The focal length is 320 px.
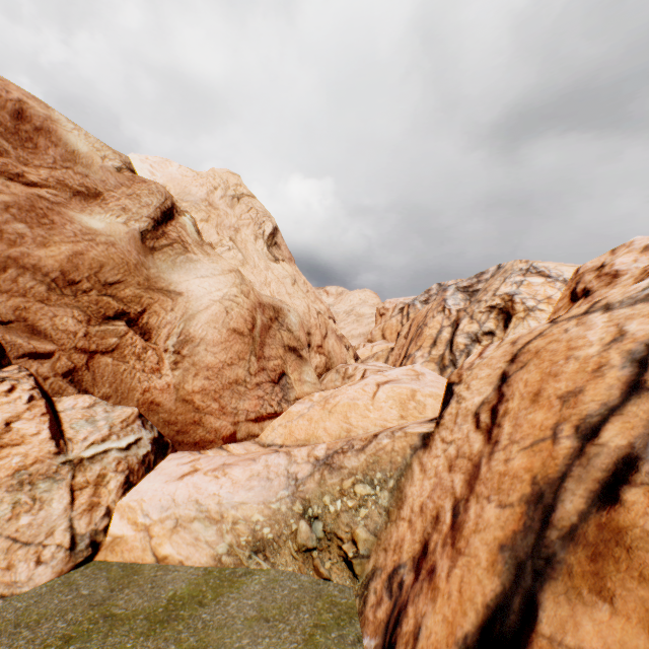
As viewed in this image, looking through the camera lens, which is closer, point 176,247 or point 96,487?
point 96,487

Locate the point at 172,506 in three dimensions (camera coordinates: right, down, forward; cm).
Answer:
(-393, 472, 842)

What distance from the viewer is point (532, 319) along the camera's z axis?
68.1 ft

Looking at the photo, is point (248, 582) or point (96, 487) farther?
point (96, 487)

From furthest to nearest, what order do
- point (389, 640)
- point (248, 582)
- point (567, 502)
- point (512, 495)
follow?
point (248, 582) → point (389, 640) → point (512, 495) → point (567, 502)

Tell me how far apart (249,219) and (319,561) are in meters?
18.9

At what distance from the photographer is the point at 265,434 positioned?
13.2 meters

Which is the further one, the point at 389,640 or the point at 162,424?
the point at 162,424

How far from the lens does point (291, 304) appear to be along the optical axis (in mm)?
19531

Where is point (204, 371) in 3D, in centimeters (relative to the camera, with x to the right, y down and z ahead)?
(-433, 170, 1170)

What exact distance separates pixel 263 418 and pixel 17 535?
7.55 meters

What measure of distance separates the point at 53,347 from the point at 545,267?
89.9ft

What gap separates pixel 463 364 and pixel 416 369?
5605 millimetres

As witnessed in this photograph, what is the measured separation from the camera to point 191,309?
12055mm

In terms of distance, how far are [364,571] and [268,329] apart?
10.1 metres

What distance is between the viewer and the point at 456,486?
5.75 meters

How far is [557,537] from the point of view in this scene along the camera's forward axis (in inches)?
128

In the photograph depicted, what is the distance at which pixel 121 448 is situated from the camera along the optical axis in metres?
9.38

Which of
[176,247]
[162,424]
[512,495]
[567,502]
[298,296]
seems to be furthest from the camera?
[298,296]

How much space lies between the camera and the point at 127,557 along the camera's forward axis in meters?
7.85

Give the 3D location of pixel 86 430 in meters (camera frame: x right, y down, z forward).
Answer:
(-6.70, 2.99, 9.15)

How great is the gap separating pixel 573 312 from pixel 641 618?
5094 millimetres

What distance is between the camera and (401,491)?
7.31 metres
